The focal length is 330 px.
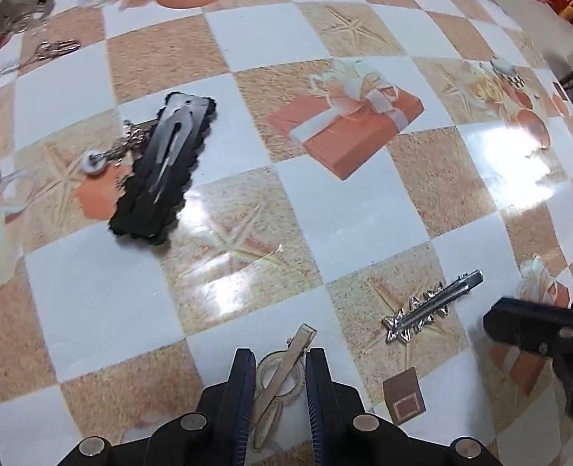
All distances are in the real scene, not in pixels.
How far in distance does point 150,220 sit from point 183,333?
50 mm

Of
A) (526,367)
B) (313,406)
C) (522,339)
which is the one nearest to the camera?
(313,406)

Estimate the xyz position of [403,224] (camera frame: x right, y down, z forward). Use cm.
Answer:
(6.1, -0.5, 16.8)

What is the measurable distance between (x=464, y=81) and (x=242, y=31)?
171mm

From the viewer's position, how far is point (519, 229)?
0.620 feet

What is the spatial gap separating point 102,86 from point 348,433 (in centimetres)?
20.2

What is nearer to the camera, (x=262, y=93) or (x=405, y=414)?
(x=405, y=414)

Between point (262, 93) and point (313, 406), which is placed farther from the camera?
point (262, 93)

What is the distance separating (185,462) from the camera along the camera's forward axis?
0.190ft

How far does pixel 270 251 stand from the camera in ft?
0.493

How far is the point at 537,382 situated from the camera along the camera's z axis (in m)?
0.158

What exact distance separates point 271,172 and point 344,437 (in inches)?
4.82

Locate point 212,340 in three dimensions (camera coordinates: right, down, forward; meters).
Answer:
(-0.032, 0.045, 0.134)

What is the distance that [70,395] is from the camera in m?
0.113

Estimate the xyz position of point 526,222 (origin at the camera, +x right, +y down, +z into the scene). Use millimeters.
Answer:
(170, -13, 193)

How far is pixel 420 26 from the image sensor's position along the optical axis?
231 mm

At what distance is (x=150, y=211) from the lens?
0.135 meters

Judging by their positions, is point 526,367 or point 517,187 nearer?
point 526,367

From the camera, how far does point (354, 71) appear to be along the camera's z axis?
194 mm

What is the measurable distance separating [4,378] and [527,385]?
299 mm

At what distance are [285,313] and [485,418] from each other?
0.439 feet

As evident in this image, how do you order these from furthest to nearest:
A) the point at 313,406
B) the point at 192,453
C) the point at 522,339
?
the point at 522,339 → the point at 313,406 → the point at 192,453

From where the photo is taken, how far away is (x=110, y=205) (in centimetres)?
14.1
